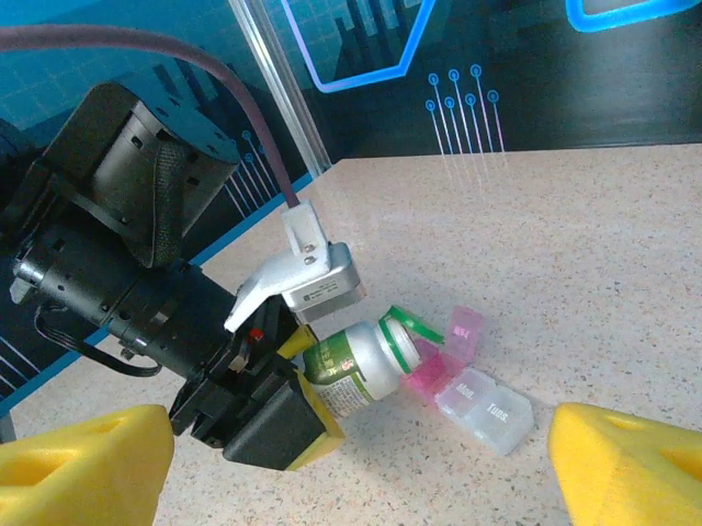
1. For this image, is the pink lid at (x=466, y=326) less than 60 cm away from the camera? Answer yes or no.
Yes
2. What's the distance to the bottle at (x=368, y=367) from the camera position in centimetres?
The distance from the camera to the bottle at (x=368, y=367) is 25.5 cm.
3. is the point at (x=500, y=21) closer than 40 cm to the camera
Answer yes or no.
No
